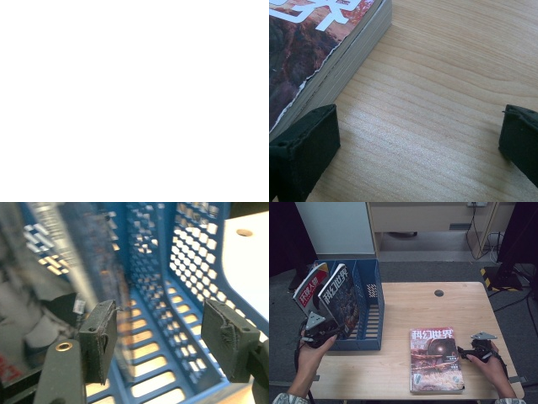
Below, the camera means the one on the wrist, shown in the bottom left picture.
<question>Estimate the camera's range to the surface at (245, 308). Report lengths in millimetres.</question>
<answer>Approx. 210 millimetres</answer>
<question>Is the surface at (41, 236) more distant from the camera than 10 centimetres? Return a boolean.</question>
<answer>True</answer>
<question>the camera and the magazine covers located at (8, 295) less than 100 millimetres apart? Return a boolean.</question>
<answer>False</answer>
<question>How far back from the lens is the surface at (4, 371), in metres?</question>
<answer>Approx. 0.169 metres</answer>
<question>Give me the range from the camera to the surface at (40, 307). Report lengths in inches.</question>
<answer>Approx. 9.1 inches</answer>
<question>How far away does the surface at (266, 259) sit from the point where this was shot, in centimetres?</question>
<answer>Approx. 41.2 centimetres</answer>
